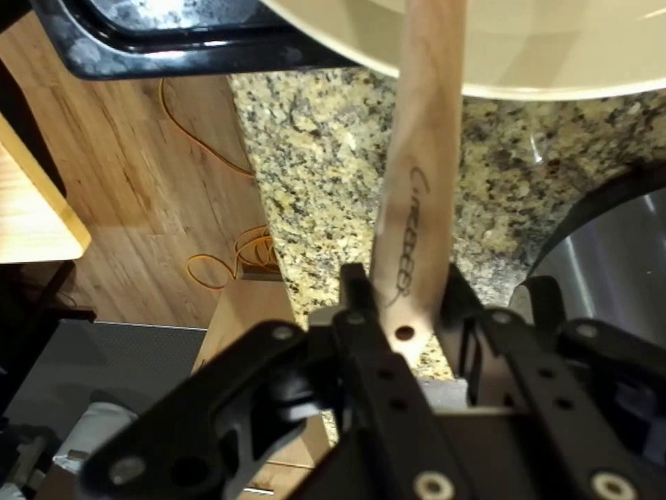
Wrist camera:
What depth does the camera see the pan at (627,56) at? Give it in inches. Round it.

7 in

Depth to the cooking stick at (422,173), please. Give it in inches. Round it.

6 in

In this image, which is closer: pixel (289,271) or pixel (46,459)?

Pixel (289,271)

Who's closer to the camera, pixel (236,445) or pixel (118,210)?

Pixel (236,445)

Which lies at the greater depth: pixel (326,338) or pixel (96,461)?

Pixel (326,338)

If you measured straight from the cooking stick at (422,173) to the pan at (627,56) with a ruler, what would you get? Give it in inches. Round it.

4 in

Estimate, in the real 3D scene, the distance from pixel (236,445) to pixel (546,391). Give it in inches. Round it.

2 in

